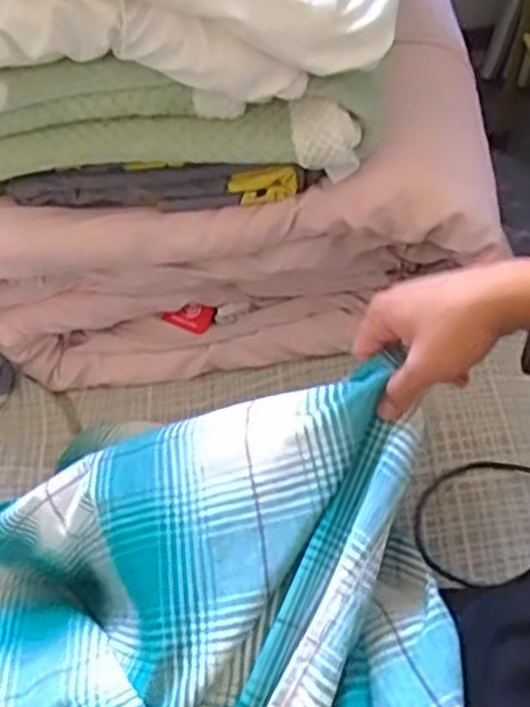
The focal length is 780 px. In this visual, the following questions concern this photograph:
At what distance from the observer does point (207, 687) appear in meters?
0.50

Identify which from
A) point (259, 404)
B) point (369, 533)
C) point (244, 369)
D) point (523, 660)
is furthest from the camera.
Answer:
point (244, 369)

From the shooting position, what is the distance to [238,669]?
0.51 meters

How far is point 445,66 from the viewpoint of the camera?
0.78 m

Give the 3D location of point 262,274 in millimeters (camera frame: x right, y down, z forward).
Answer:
(-3, -74, 718)

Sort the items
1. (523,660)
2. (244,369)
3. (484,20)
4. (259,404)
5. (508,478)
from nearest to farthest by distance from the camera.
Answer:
(523,660), (259,404), (508,478), (244,369), (484,20)

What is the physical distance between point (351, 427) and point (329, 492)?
45 mm

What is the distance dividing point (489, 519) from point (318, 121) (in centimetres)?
37.8

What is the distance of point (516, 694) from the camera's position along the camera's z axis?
42.3 cm

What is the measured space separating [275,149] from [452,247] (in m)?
0.18

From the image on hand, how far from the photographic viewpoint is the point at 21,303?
759 millimetres

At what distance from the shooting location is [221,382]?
2.623 ft

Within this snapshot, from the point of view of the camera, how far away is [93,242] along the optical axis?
686 mm

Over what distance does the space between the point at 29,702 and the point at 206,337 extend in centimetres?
36.3

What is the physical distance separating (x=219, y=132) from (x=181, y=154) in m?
0.04

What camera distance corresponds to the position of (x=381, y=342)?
1.775 feet

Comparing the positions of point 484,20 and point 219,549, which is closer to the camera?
point 219,549

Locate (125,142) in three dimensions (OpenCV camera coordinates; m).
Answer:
(-0.116, -0.175, 0.629)

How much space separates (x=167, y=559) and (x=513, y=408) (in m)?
0.39

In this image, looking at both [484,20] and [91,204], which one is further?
[484,20]

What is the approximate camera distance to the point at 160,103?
2.024ft

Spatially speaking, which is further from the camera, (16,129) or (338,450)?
(16,129)

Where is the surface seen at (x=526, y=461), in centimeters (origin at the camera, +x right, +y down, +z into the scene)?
(24.0, 9.8, 73.4)
